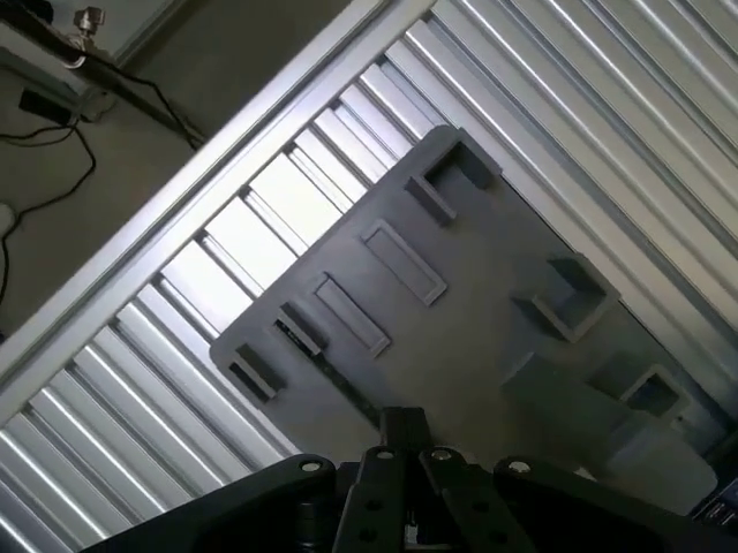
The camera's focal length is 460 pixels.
Input: Which object has the greater depth, the ram near (331,371) or point (37,245)?
1. point (37,245) 2. the ram near (331,371)
Output: 1
Input: Find the depth of the fixture plate near (484,346).
1. 18.7 cm 2. 27.9 cm
Output: 2
Input: is point (150,369) closer than 50 cm to the camera
1. Yes 2. No
Output: 1
